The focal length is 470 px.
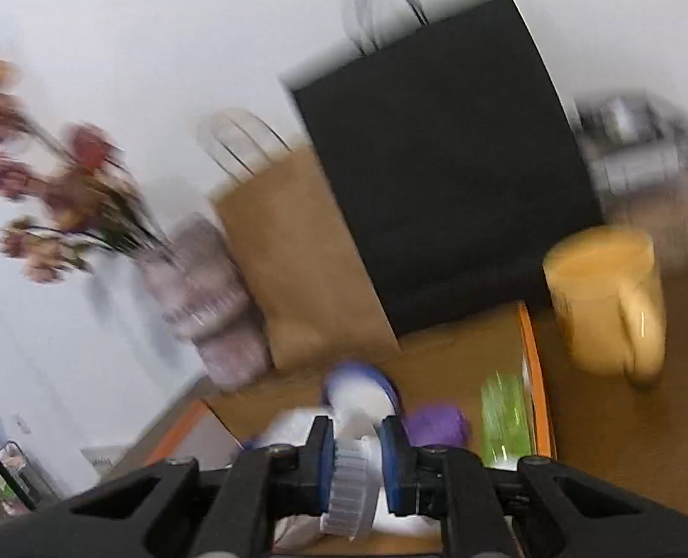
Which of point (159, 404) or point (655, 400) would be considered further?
point (159, 404)

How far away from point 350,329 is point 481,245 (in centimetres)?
19.9

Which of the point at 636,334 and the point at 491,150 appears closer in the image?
the point at 636,334

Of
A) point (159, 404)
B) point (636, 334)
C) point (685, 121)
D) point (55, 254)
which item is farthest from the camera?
point (159, 404)

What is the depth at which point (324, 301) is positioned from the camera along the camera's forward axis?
0.572 meters

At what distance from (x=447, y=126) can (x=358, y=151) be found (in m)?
0.094

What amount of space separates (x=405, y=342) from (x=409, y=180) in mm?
181

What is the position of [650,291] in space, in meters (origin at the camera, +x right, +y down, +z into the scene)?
(0.216, 0.005, 0.280)

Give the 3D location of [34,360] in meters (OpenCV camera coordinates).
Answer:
(-0.885, 0.214, 1.103)

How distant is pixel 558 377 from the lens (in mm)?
351

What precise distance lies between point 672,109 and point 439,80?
11.00 inches

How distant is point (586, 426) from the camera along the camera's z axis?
0.931 feet

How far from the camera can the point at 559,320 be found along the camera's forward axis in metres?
0.342

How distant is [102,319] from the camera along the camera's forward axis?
0.897 meters

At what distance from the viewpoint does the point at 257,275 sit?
633 mm

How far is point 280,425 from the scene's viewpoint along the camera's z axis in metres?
0.394

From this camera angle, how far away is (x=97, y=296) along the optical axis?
87.1 cm

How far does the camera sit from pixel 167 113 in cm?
63.1

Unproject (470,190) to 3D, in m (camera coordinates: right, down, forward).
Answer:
(0.119, -0.085, 0.426)

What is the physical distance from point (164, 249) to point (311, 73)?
301 millimetres

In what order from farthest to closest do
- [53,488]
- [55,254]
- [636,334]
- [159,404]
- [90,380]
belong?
1. [53,488]
2. [90,380]
3. [159,404]
4. [55,254]
5. [636,334]

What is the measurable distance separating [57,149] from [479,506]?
0.921 metres

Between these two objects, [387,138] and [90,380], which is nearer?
[387,138]
